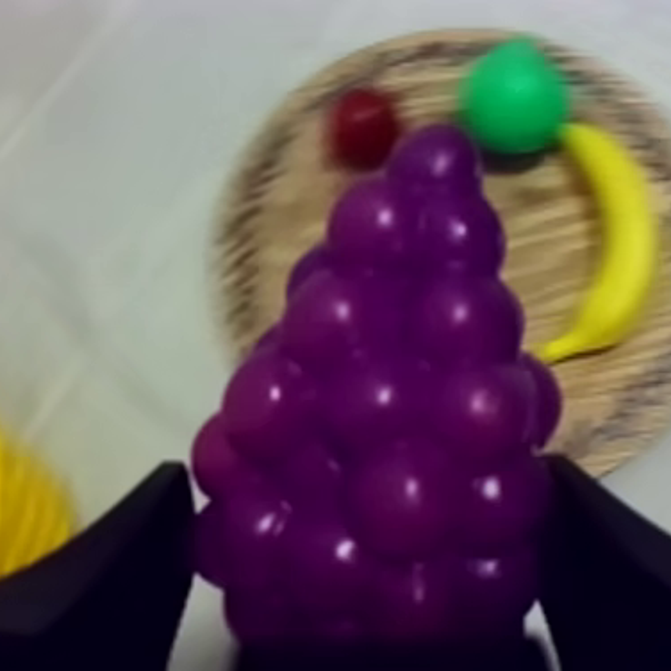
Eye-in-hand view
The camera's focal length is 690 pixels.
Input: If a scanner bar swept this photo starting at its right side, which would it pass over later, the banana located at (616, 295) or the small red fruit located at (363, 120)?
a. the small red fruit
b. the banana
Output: a
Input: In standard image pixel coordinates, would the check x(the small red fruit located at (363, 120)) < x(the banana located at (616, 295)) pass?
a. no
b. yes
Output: b
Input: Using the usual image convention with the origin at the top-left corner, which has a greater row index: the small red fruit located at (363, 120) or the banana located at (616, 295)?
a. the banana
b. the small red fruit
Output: a
